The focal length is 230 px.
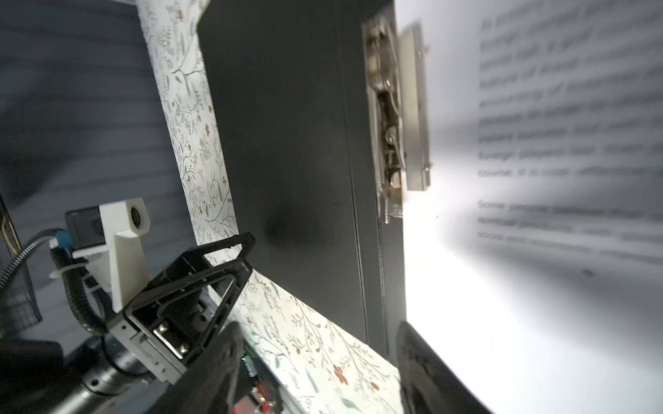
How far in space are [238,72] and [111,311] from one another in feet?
0.764

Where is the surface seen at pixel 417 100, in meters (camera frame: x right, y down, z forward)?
(0.042, -0.050, 0.118)

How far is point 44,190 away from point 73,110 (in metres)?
0.168

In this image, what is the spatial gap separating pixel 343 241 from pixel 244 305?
325 millimetres

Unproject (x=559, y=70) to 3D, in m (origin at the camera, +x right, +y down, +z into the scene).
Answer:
(0.077, -0.044, 0.082)

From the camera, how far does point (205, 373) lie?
65 millimetres

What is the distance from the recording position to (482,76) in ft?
0.319

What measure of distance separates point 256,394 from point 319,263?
0.384 metres

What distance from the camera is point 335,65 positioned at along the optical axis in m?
0.146

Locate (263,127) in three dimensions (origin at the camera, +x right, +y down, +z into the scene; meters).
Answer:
(-0.066, -0.072, 0.221)

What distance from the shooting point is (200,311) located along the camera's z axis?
18.5 centimetres

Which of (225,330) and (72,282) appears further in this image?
(72,282)

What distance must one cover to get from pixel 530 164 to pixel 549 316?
0.195ft

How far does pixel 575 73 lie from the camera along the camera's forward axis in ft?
0.263

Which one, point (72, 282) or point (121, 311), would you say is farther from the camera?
point (72, 282)

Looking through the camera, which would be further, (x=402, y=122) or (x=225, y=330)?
(x=402, y=122)

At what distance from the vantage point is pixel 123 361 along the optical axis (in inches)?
7.33

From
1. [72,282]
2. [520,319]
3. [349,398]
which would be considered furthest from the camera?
[349,398]

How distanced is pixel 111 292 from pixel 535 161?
28.8cm

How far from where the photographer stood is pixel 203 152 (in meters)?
0.381

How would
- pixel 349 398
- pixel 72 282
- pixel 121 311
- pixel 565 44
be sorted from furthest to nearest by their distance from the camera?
pixel 349 398, pixel 72 282, pixel 121 311, pixel 565 44

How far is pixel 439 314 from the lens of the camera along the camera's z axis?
0.139m

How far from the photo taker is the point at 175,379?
162mm
